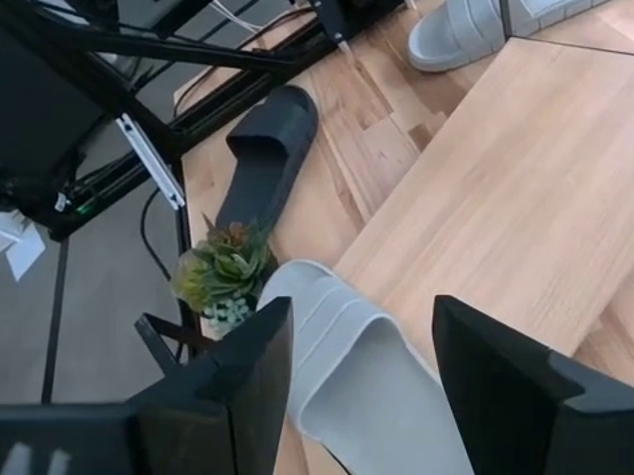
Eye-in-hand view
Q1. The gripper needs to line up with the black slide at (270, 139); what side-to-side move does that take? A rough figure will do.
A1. 80 mm left

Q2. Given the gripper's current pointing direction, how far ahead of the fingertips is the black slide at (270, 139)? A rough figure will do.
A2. about 434 mm

